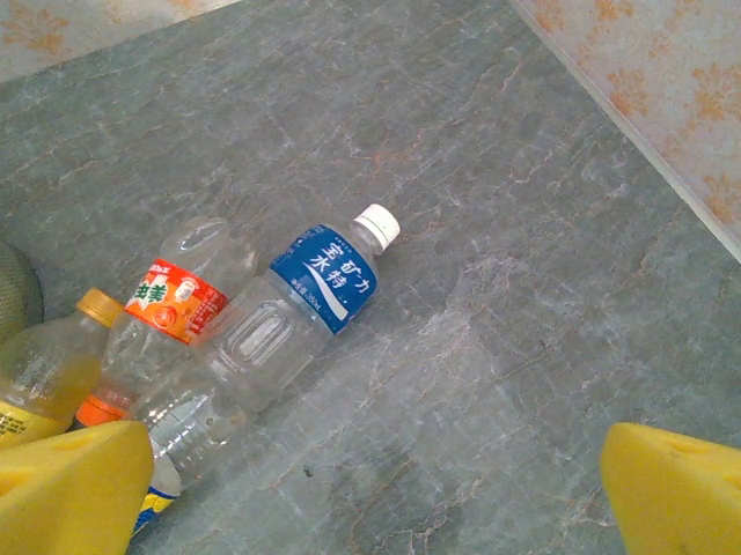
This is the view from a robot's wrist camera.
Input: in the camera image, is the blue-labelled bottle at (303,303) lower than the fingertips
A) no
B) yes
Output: A) no
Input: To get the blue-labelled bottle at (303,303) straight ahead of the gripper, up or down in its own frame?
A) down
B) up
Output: A) down
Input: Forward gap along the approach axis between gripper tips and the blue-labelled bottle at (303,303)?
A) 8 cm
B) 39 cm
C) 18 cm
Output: C) 18 cm
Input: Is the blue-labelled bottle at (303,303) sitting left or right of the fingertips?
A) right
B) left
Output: B) left
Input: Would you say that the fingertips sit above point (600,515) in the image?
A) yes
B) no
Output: A) yes
